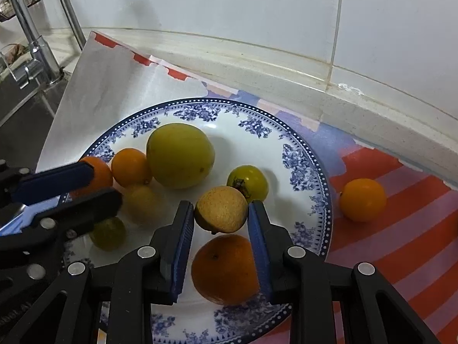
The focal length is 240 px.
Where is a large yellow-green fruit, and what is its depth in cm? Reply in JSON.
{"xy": [181, 155], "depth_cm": 15.7}
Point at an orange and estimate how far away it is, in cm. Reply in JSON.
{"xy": [224, 268], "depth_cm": 11.0}
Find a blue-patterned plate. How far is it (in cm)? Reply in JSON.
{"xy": [306, 171], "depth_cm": 17.0}
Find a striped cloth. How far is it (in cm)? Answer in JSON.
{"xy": [409, 185], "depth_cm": 15.1}
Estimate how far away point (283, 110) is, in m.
0.21
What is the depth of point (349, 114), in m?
0.18
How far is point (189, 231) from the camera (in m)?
0.10
